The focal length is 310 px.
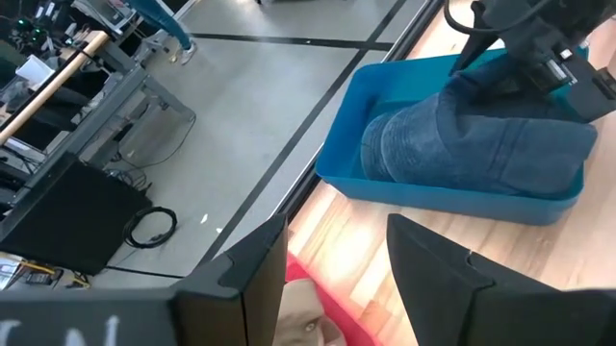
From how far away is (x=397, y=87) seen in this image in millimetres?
448

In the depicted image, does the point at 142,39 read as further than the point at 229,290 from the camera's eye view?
Yes

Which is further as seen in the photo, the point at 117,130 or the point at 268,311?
the point at 117,130

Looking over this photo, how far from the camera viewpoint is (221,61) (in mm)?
2929

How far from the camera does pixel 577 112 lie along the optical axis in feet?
0.826

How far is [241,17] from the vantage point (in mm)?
3353

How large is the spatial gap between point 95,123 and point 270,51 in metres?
1.406

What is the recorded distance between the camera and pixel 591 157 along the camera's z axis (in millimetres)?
306

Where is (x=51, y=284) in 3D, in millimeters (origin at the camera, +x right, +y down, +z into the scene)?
(-1696, 708, 2017)

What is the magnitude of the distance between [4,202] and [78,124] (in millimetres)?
621

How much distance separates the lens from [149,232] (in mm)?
1972

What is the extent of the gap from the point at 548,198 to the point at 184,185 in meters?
2.151

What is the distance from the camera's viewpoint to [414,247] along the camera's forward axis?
82 mm

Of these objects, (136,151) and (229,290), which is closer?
(229,290)

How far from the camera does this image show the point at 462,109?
0.987 ft

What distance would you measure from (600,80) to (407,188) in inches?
6.74

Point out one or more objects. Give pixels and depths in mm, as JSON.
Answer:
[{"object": "blue denim hat", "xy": [481, 144], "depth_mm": 278}]

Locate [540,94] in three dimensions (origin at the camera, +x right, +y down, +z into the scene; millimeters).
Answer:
(208, -74, 279)
